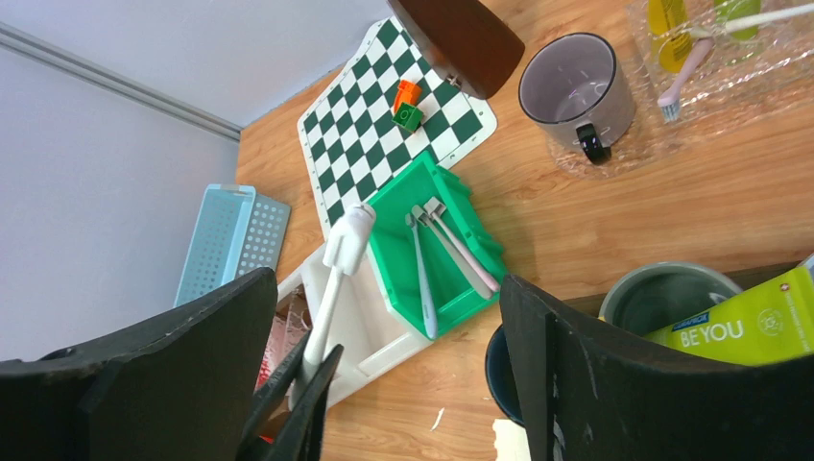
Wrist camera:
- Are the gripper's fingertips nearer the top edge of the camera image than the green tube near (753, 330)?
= yes
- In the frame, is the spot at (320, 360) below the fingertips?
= yes
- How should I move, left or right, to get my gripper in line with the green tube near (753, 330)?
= right
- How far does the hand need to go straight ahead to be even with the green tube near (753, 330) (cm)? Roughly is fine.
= 2
